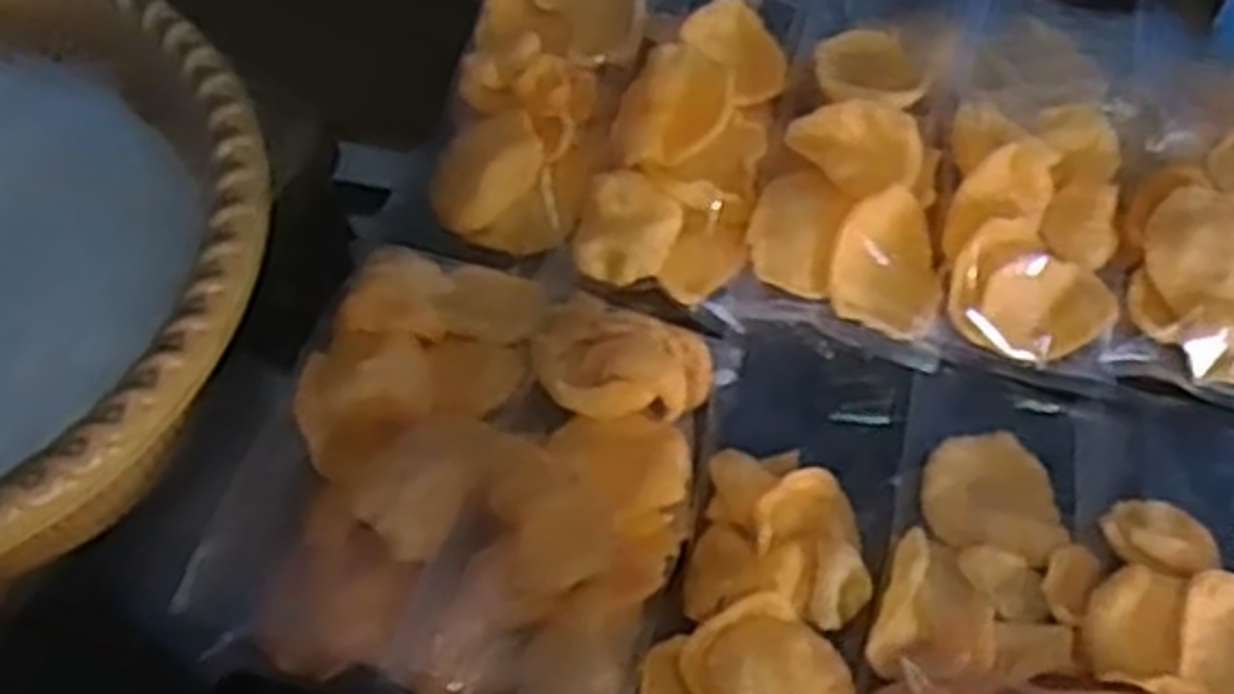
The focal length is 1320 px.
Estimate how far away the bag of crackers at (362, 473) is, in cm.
51.9
